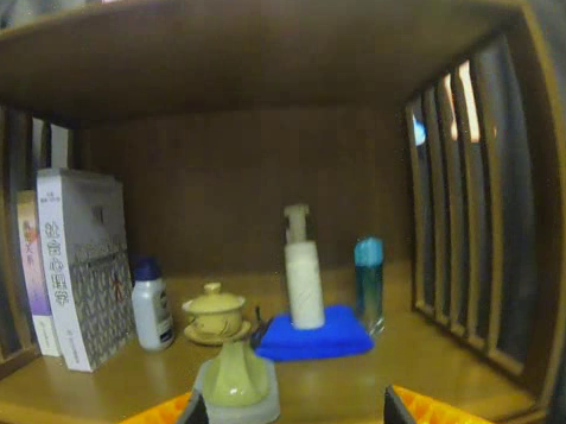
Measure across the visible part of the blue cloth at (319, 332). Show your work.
Real span ≈ 12.1 cm
Edges: (261, 340), (362, 327)
Span in pixels = sqrt((362 - 261)^2 + (340 - 327)^2) = 102 px
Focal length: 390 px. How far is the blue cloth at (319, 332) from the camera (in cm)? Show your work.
Depth = focal length * real span / span in pixels = 390 * 12.1 / 102 = 46.3 cm
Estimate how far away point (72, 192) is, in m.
0.380
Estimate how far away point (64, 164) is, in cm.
54.2
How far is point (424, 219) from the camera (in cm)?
53.3
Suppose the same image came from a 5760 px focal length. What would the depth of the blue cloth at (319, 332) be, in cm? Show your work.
Depth = focal length * real span / span in pixels = 5760 * 12.1 / 102 = 683.3 cm
